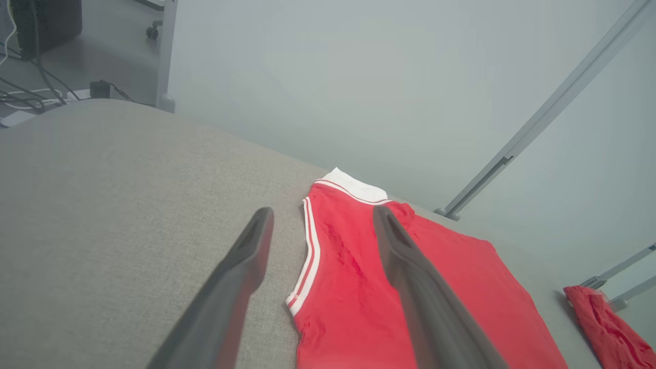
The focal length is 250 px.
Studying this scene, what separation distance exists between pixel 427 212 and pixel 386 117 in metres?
0.293

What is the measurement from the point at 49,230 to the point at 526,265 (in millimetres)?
776

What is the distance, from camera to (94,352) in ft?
0.525

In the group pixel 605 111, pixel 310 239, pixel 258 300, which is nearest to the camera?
pixel 258 300

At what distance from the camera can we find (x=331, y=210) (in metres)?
0.361

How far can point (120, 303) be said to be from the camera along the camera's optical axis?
0.186m

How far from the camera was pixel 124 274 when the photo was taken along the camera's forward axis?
20.1 cm

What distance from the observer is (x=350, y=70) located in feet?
2.075

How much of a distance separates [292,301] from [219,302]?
186 mm

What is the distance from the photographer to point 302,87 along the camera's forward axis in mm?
658

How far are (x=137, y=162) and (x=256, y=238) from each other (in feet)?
0.979

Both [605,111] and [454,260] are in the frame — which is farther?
[605,111]

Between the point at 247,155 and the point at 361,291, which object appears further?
the point at 247,155

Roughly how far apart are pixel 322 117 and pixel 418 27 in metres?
0.313

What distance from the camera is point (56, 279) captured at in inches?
7.03

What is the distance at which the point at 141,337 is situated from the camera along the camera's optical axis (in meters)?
0.177

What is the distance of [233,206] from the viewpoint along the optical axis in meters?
0.301

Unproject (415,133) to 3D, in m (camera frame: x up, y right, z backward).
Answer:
(0.184, 0.257, -0.731)

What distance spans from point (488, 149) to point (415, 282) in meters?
0.847

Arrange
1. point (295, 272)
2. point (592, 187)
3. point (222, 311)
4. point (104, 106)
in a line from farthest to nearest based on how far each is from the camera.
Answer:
1. point (592, 187)
2. point (104, 106)
3. point (295, 272)
4. point (222, 311)

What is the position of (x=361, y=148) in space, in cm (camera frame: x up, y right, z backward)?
(14.4, 10.1, -76.2)

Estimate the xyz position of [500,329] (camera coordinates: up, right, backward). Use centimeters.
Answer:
(-18.3, 23.6, -33.4)

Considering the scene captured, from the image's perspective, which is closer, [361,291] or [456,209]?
[361,291]
